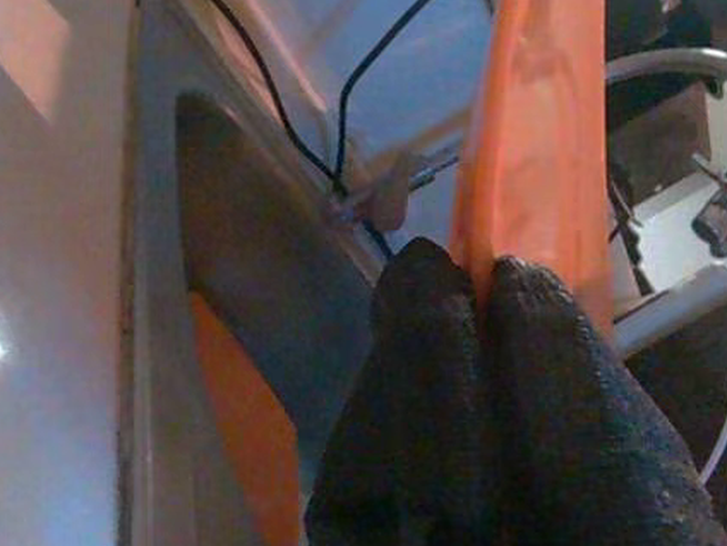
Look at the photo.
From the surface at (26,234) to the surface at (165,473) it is 2.7 inches.
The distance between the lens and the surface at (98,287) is 7.7 inches.
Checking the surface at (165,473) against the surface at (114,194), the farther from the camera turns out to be the surface at (114,194).
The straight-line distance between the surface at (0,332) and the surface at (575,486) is 5.3 inches.
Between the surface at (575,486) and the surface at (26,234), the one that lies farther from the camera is the surface at (26,234).
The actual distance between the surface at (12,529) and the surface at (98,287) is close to 3.0 inches.
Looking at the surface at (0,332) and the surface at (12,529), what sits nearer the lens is the surface at (12,529).
